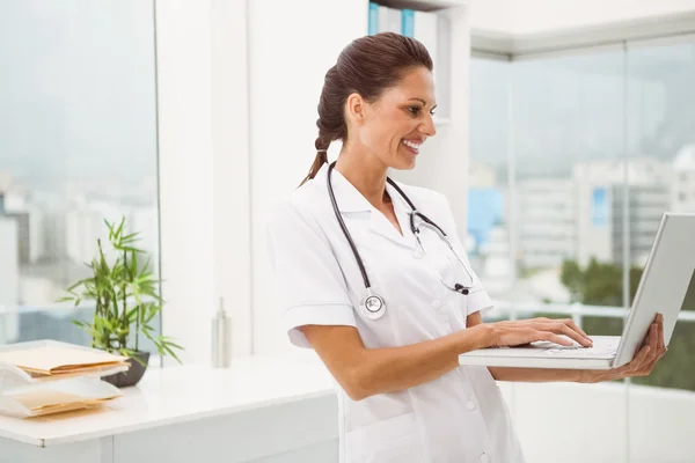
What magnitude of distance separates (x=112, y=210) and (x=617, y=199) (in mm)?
2306

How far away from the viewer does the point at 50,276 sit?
2969mm

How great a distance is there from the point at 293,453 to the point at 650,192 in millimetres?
2335

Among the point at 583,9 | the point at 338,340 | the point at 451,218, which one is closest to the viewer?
the point at 338,340

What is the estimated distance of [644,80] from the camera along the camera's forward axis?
4148mm

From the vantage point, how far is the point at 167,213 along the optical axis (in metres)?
3.22

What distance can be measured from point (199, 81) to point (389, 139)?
5.24 feet

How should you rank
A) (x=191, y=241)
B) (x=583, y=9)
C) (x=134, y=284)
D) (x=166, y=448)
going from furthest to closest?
(x=583, y=9), (x=191, y=241), (x=134, y=284), (x=166, y=448)

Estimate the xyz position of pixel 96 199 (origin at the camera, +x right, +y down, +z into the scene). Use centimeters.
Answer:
(-82, -10, 307)

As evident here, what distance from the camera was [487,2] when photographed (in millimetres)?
4082

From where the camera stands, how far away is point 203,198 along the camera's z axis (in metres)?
3.19

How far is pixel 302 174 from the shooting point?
9.95 feet

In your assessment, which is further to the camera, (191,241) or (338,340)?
(191,241)

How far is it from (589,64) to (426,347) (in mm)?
3073

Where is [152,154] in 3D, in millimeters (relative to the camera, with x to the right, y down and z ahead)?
(-667, -263, 3209)

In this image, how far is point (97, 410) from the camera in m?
2.31

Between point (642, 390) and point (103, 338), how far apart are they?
8.27 ft

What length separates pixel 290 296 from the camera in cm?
161

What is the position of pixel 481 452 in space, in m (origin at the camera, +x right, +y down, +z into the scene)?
(0.24, 0.39, 1.67)

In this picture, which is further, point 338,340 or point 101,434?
point 101,434

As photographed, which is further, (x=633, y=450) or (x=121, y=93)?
(x=633, y=450)

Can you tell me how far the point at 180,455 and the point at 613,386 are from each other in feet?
8.29

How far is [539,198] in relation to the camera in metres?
4.49
